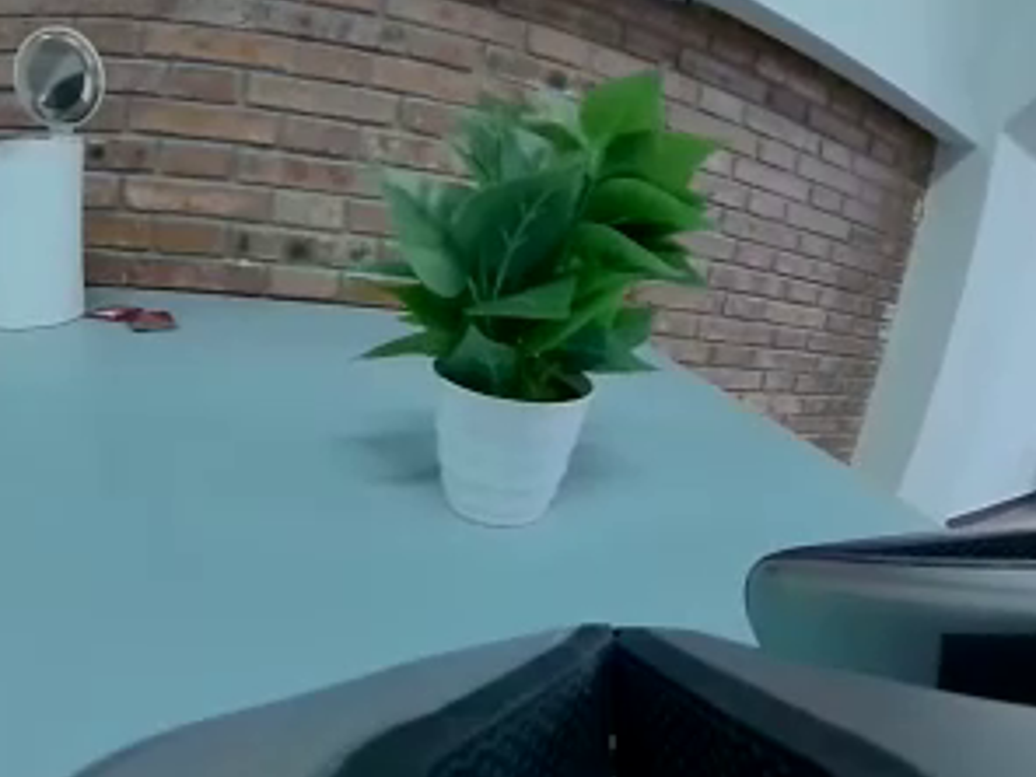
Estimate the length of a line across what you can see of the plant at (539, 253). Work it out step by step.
Physical size ≈ 17.5 cm
Opposite edges: (524, 401), (555, 98)
Size in the image = sqrt((555 - 524)^2 + (401 - 98)^2) = 305 px
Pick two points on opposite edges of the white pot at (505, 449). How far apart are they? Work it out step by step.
Physical size ≈ 7.9 cm
Opposite edges: (439, 449), (568, 461)
Size in the image = sqrt((568 - 439)^2 + (461 - 449)^2) = 130 px
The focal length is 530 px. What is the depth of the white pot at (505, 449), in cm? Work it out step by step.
Depth = focal length * physical size / size in the image = 530 * 7.9 / 130 = 32.2 cm
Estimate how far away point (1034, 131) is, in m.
1.09
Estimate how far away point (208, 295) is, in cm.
69.6
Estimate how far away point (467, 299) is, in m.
0.27
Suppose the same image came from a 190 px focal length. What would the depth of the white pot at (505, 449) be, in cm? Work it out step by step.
Depth = focal length * physical size / size in the image = 190 * 7.9 / 130 = 11.5 cm
